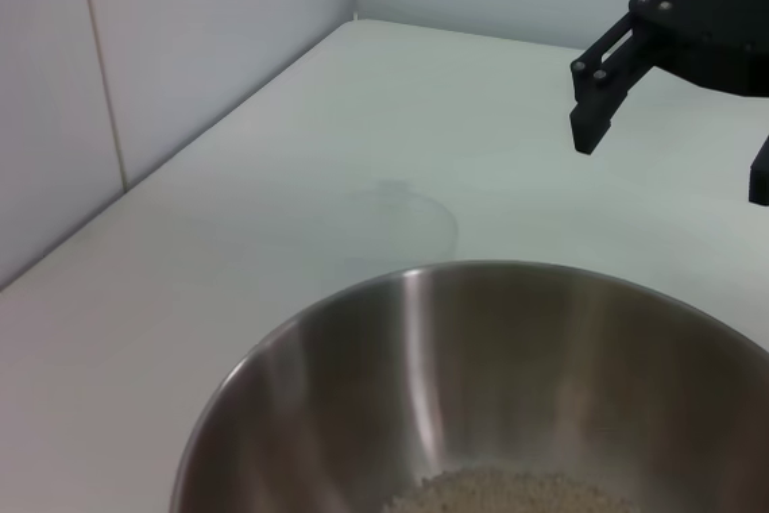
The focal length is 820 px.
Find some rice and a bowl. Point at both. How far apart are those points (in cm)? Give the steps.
Rice: pixel (480, 490), depth: about 35.1 cm
Bowl: pixel (426, 371), depth: about 34.9 cm
Gap in the image plane: about 5.5 cm
Depth gap = 35.1 - 34.9 = 0.2 cm
Straight-line distance = sqrt(gap in the image plane^2 + depth gap^2) = sqrt(5.5^2 + 0.2^2) = 5.5 cm
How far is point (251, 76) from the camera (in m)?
0.69
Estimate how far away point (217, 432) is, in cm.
26.6
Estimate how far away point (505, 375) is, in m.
0.36
